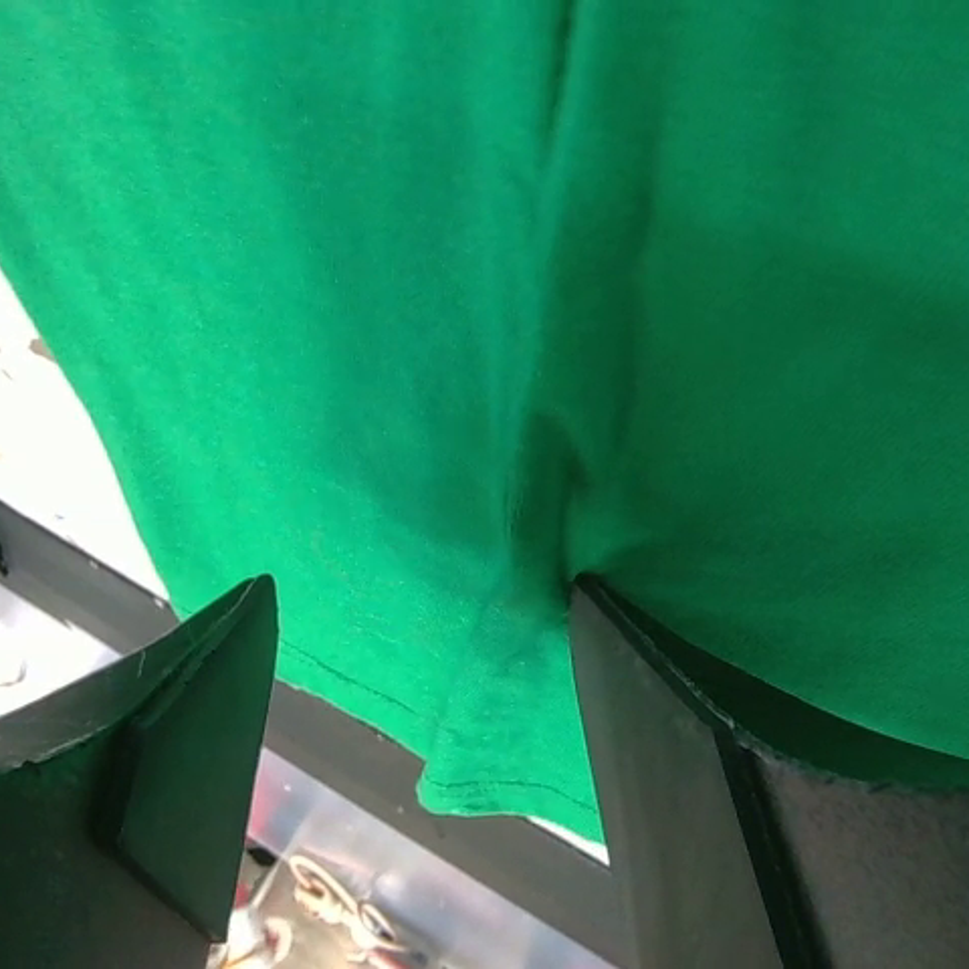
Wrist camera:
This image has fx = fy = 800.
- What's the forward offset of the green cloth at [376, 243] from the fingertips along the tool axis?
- The forward offset of the green cloth at [376, 243] from the gripper's fingertips along the gripper's axis is 2 centimeters.
